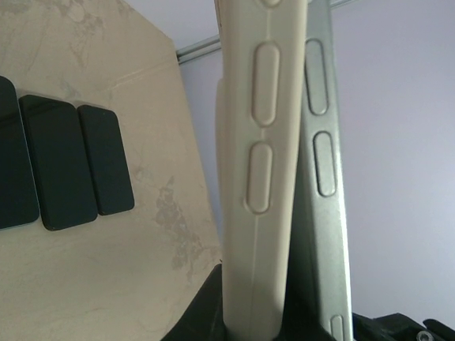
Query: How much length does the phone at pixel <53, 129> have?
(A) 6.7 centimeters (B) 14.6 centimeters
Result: (B)
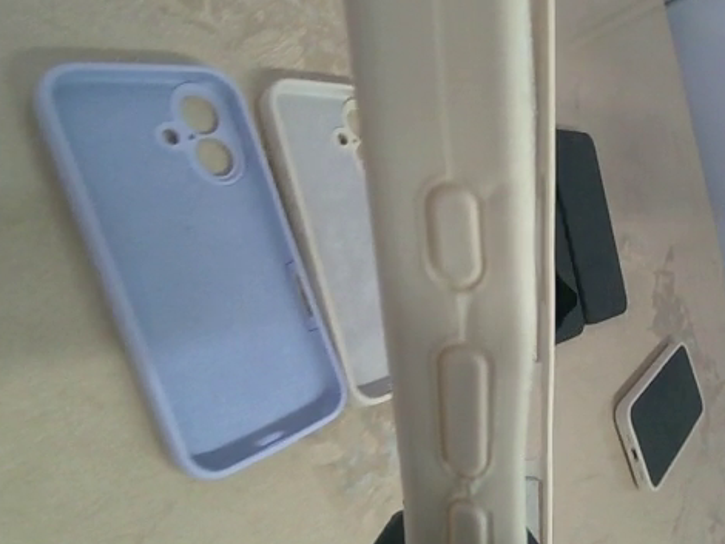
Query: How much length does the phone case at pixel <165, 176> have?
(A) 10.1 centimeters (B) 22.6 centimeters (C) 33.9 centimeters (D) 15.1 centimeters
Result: (D)
